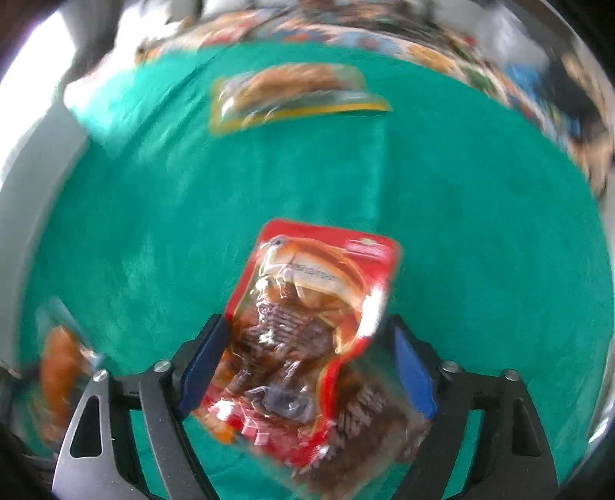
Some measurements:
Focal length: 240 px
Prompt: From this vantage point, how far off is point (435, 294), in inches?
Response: 4.8 in

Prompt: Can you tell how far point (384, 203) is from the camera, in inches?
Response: 5.6 in

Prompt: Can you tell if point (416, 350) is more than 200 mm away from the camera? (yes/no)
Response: No

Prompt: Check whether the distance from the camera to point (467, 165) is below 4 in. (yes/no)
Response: No

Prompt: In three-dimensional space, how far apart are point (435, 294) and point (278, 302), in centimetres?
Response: 8.8 cm

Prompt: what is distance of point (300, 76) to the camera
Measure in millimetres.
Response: 156 mm

